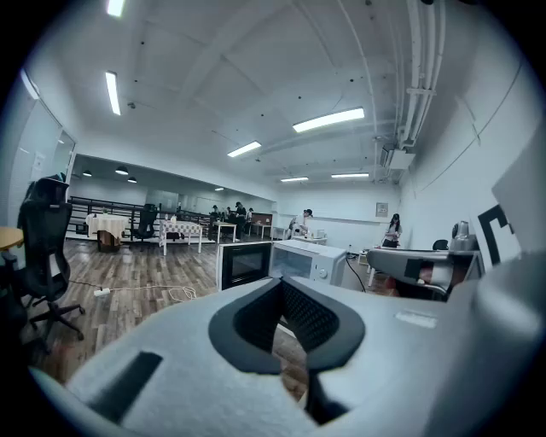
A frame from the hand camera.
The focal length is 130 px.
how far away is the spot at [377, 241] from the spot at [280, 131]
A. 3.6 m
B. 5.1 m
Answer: B
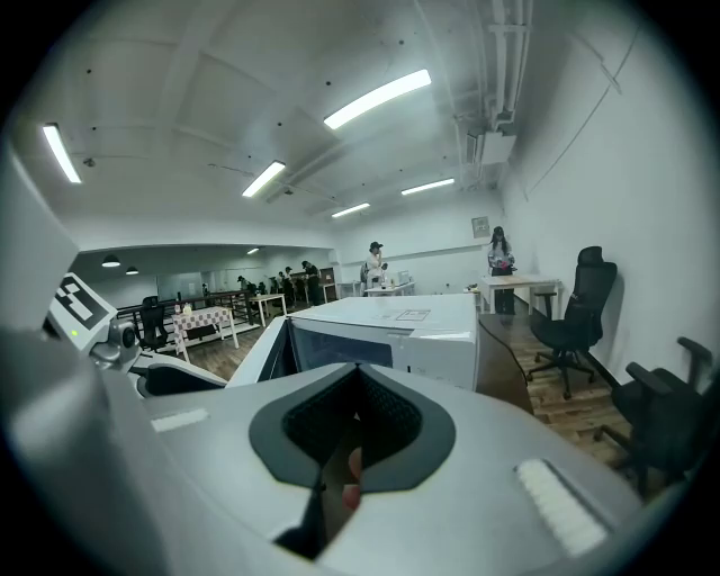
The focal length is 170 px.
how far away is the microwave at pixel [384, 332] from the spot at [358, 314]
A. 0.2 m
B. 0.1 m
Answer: B
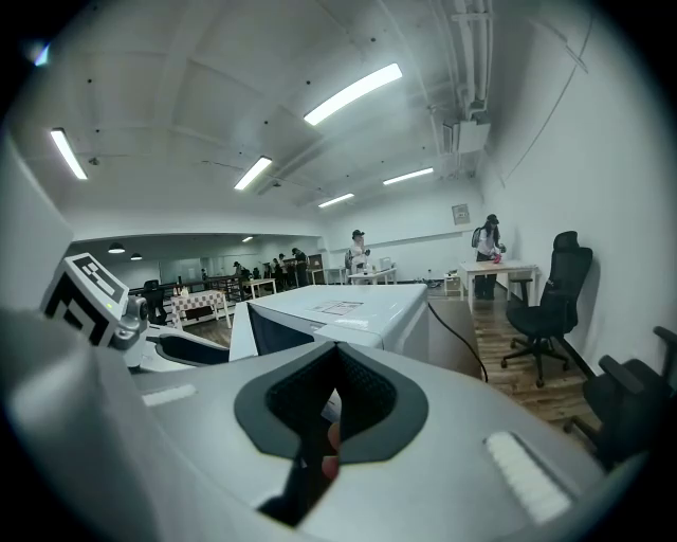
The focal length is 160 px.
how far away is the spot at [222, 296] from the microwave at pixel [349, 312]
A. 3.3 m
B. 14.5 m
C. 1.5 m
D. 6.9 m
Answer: A
